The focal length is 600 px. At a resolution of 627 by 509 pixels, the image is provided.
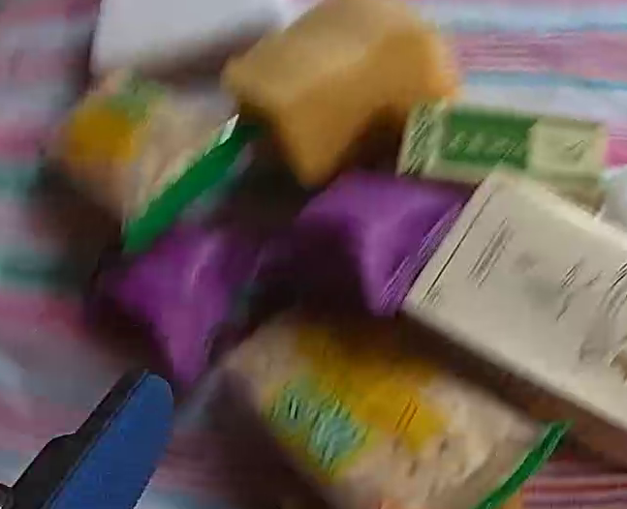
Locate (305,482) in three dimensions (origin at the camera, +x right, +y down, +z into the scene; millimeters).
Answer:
(-4, 70, 174)

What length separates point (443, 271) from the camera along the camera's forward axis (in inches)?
6.37

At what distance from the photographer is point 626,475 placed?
0.172 meters

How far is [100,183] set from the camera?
21.5 cm

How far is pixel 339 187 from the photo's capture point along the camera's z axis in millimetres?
204

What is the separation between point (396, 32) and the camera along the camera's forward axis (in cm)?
19.4

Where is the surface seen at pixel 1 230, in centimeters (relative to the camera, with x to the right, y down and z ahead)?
(-15.2, -0.8, 26.0)

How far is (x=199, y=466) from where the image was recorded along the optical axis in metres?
0.204

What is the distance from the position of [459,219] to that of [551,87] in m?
0.105

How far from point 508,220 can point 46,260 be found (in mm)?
195

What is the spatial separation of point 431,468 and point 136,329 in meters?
0.133

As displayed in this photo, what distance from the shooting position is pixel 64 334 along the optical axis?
0.233 meters

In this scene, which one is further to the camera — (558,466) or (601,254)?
(558,466)

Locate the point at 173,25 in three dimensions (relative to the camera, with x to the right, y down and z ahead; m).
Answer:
(-0.068, -0.103, 0.258)

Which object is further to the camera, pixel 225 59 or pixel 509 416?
pixel 225 59

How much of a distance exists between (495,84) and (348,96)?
7.7 cm

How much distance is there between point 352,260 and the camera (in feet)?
0.571

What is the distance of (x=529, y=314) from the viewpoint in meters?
0.152

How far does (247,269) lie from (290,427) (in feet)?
0.207

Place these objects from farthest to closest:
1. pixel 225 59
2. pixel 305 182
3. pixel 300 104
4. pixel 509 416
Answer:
pixel 225 59 > pixel 305 182 > pixel 300 104 > pixel 509 416

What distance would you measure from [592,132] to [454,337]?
95 mm

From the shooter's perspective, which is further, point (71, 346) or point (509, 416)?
point (71, 346)

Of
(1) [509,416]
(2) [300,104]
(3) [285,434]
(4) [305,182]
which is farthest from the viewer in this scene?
(4) [305,182]
